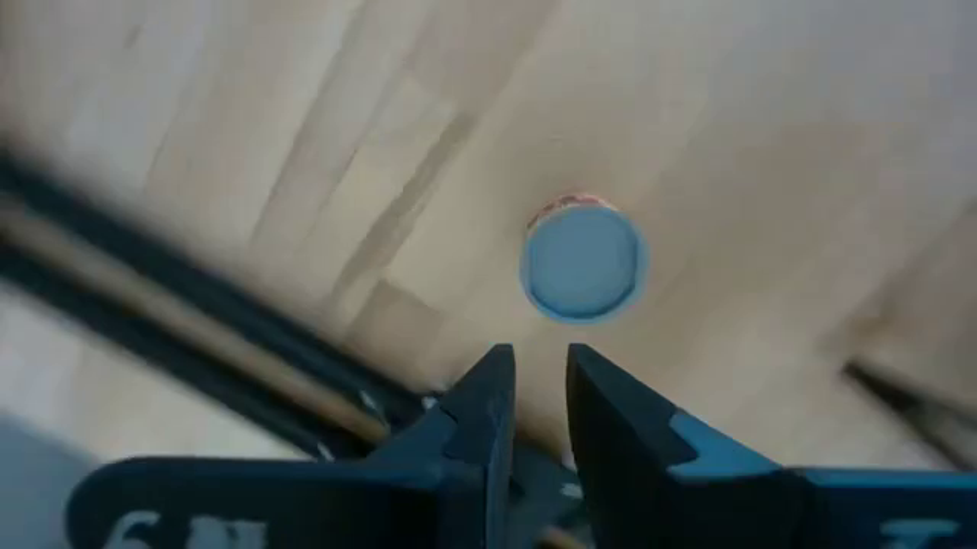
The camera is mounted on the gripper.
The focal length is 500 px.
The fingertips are 18 cm off the tabletop.
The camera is 28 cm above the tabletop.
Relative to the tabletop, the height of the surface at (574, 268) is 3 cm.
